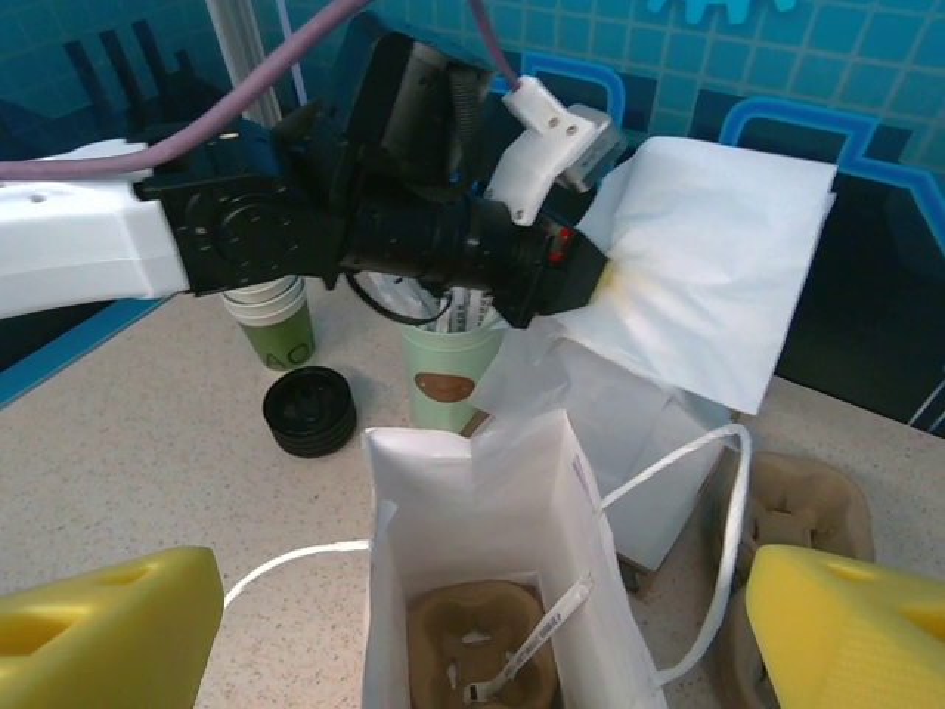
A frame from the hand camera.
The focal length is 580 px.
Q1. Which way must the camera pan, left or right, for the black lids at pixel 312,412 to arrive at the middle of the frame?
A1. left

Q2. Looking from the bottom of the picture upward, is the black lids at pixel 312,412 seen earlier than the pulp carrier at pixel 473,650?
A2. no

